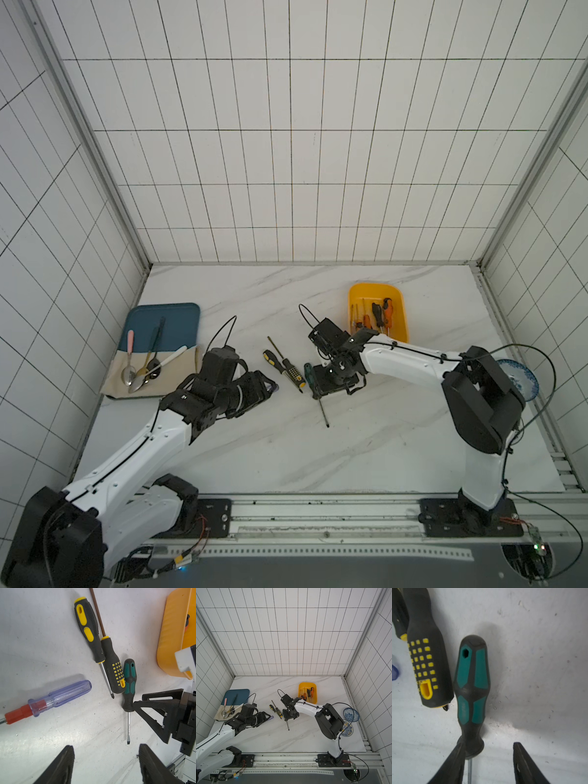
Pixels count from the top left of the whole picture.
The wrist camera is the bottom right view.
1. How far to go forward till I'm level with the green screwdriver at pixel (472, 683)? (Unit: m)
0.008 m forward.
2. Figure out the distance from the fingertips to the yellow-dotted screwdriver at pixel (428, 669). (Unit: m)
0.079 m from the fingertips.
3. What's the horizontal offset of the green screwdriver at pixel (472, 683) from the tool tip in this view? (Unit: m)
From here, 0.013 m left.
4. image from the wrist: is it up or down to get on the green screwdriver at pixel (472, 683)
It has to go up to point at the green screwdriver at pixel (472, 683).
